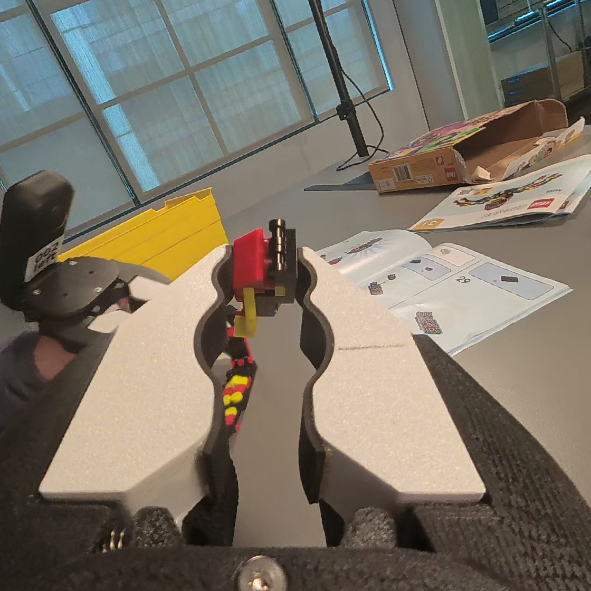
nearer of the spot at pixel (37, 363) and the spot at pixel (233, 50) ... The spot at pixel (37, 363)
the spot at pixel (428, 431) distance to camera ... 0.075 metres
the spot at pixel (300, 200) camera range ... 0.833 metres
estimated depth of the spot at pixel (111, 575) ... 0.050 metres
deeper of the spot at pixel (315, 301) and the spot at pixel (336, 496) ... The spot at pixel (315, 301)
